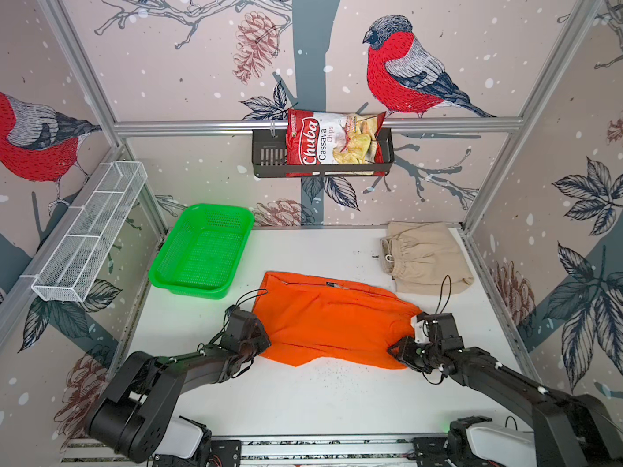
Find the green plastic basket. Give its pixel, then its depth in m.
(202, 256), 1.150 m
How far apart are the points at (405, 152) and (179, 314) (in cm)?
88.5
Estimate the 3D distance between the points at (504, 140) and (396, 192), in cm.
35.6
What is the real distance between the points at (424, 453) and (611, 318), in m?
0.51
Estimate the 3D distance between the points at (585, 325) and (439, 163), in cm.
60.9
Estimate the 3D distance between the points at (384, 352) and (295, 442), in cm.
33.2
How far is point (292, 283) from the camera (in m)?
1.04
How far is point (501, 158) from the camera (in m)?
1.03
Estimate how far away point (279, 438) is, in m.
0.78
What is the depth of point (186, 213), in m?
1.19
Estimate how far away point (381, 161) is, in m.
0.92
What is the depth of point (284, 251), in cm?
116.6
